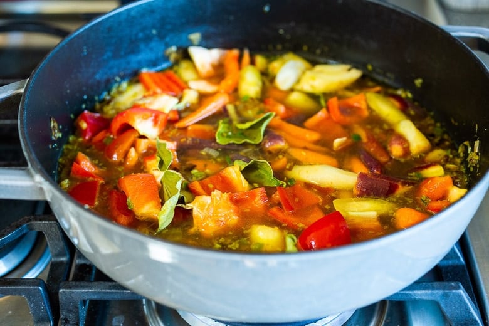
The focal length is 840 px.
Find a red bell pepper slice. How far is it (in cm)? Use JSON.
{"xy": [140, 121], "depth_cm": 54.0}
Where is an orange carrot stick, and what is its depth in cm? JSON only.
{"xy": [294, 130], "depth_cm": 55.0}
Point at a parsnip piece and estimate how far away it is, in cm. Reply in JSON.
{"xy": [327, 78], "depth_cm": 58.7}
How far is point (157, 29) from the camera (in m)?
0.59
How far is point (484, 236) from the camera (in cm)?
50.2
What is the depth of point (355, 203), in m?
0.49
